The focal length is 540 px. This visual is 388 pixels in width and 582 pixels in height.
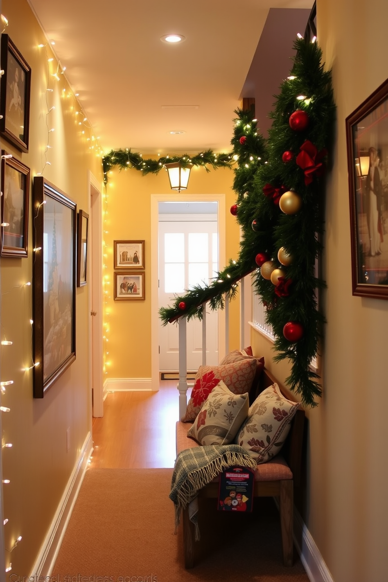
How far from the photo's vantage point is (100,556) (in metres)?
2.60

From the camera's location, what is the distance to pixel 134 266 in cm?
608

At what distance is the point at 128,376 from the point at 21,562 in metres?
4.09

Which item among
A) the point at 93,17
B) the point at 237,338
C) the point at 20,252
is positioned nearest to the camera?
the point at 20,252

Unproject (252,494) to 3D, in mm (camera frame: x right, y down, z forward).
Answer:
(263, 916, 2402)

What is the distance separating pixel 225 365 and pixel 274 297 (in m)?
1.08

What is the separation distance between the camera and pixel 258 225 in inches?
101

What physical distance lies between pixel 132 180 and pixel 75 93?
2249 mm

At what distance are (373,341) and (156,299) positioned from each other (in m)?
4.65

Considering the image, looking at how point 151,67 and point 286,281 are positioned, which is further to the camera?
point 151,67

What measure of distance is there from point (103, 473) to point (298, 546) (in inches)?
63.2

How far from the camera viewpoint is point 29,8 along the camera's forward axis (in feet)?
7.94

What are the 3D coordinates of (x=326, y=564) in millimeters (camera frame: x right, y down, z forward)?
(523, 1082, 2115)

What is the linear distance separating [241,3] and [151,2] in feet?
1.40

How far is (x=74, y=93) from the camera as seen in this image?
12.2 feet

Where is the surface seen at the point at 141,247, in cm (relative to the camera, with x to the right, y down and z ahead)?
(-60, -49, 607)

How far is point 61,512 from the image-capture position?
2832 mm

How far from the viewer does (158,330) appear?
242 inches

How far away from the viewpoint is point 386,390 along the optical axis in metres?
1.45

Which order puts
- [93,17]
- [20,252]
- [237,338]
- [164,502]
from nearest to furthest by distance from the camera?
[20,252]
[93,17]
[164,502]
[237,338]

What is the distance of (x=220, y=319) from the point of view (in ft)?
20.2

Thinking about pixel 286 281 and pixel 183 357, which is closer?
pixel 286 281

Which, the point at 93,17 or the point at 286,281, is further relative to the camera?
the point at 93,17
